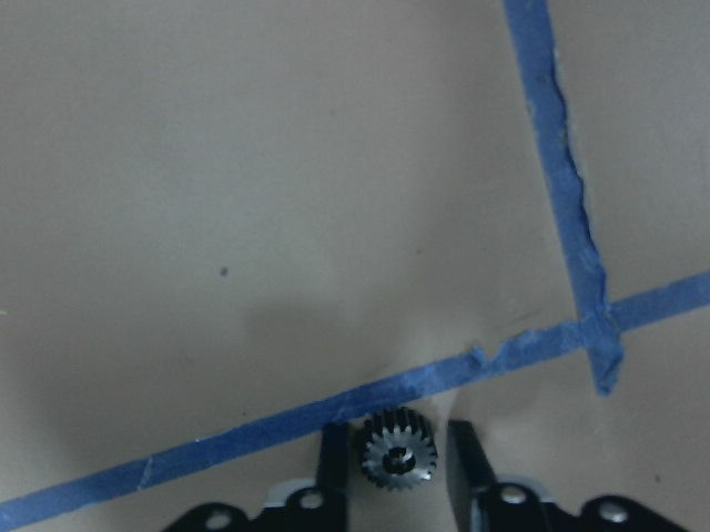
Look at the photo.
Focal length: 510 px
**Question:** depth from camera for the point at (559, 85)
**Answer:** 5.0 in

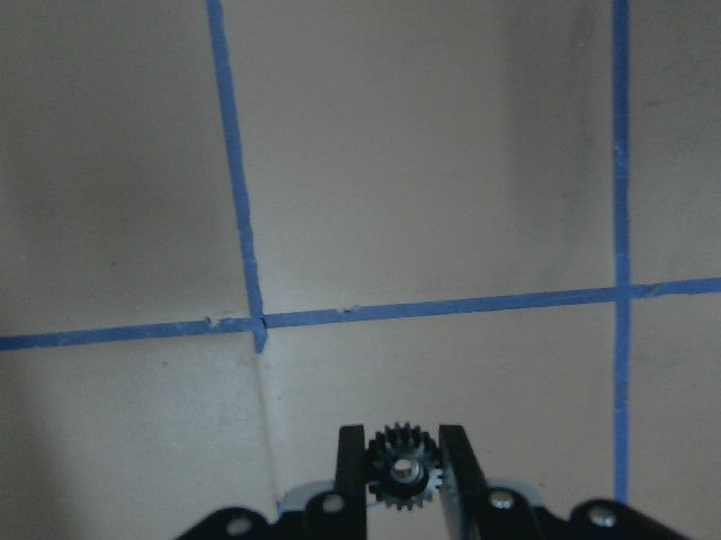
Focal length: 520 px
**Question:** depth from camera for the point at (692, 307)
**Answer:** 13.8 in

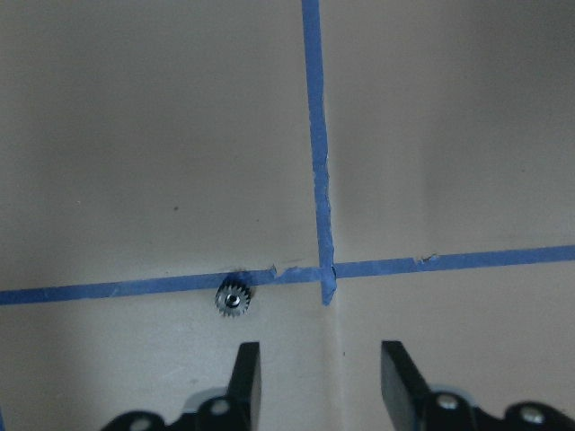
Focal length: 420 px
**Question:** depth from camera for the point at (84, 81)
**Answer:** 9.9 in

